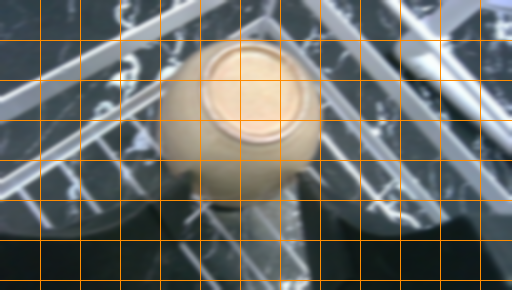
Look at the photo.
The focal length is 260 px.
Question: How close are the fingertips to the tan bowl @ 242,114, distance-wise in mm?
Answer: 37 millimetres.

